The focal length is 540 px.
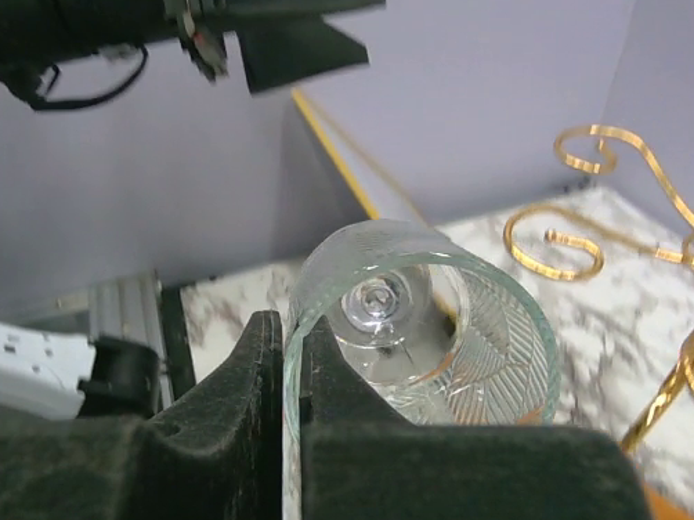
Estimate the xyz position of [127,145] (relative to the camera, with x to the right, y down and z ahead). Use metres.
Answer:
(-0.265, -0.138, 0.639)

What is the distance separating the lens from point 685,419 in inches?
22.87

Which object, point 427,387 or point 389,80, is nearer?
point 427,387

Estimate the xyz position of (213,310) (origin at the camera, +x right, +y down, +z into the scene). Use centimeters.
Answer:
(-17.8, 6.7, 71.6)

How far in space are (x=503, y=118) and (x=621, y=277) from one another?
28.3cm

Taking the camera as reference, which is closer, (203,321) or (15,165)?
(15,165)

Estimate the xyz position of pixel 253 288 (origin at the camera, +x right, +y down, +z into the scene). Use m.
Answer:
(-0.130, 0.039, 0.746)

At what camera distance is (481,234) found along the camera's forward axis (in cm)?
82.6

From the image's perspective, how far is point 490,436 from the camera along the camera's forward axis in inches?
1.29

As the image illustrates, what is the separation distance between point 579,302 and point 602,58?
1.254 ft

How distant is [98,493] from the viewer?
3.6 centimetres

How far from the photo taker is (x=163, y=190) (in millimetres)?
693

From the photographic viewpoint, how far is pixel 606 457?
0.03 m

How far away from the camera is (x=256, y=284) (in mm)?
754

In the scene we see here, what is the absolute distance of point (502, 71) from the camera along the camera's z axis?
30.47 inches

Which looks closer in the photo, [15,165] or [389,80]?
[15,165]

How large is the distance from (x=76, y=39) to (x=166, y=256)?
516mm

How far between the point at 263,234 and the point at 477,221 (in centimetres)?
32.9

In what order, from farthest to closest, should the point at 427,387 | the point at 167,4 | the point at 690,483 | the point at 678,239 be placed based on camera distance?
the point at 678,239 > the point at 690,483 > the point at 167,4 > the point at 427,387

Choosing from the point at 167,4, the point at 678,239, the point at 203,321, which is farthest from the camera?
the point at 678,239

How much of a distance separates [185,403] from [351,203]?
74.2 cm

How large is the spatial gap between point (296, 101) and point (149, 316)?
0.34 metres

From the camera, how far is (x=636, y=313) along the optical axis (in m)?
0.70
